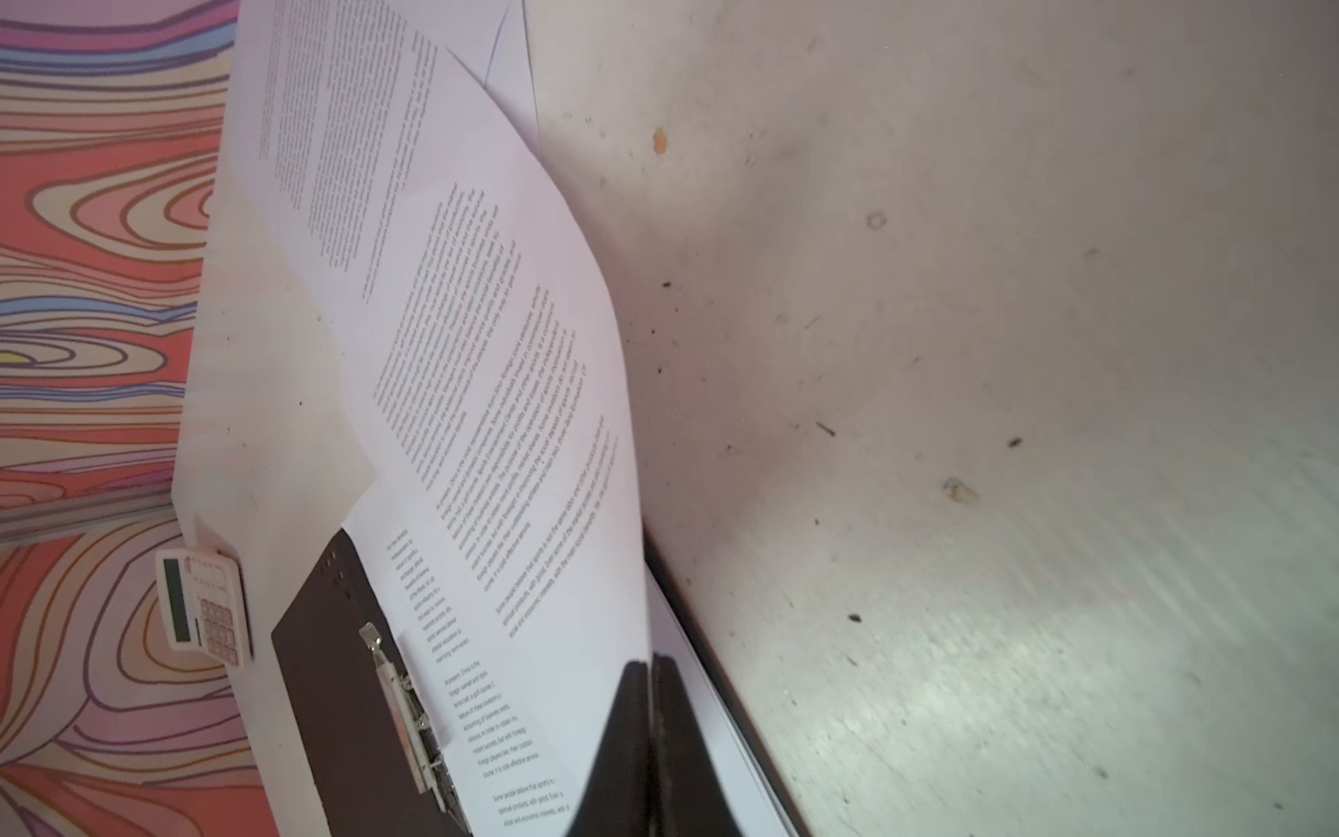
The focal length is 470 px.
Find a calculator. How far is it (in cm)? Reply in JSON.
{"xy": [202, 605], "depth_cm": 53.6}
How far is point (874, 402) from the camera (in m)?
0.131
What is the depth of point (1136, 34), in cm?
9.6
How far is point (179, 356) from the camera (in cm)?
57.3
